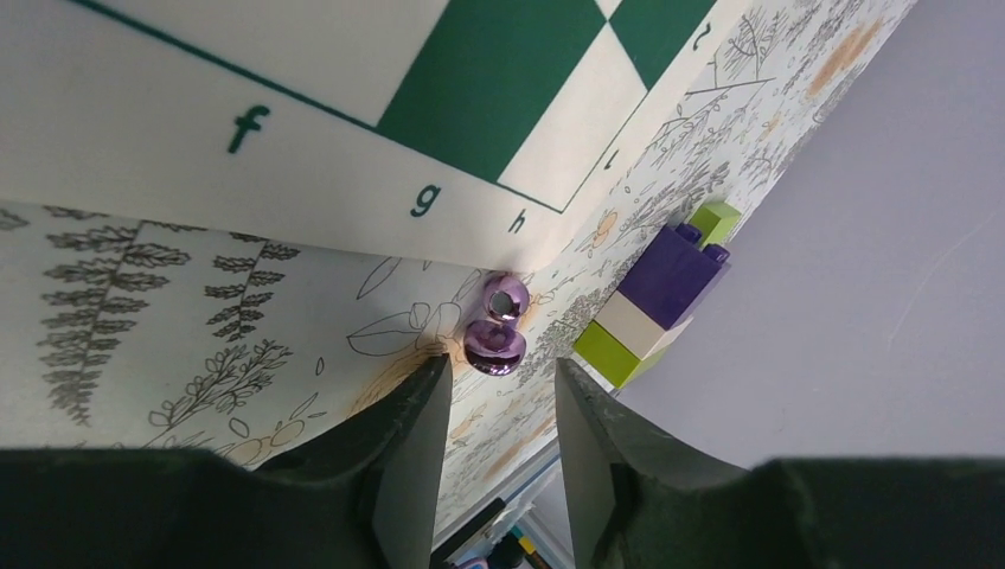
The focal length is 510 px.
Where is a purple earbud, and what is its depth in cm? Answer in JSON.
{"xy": [493, 340], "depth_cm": 14.3}
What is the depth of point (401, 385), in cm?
10.8
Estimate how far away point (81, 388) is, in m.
0.07
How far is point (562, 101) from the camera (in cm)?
10.1
